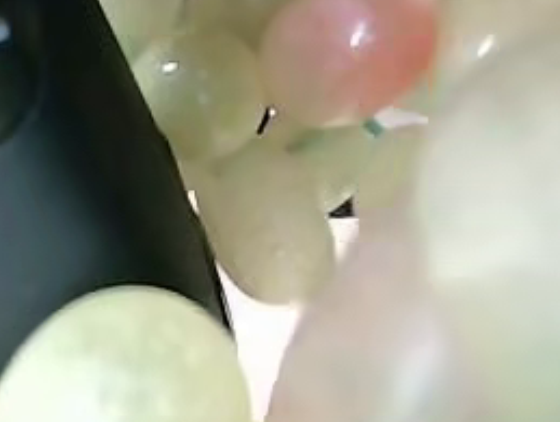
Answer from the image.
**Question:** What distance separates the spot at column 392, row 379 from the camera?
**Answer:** Approximately 7.5 cm

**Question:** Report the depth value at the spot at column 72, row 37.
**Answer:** Approximately 5.8 cm

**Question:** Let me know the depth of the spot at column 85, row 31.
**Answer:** Approximately 6.0 cm

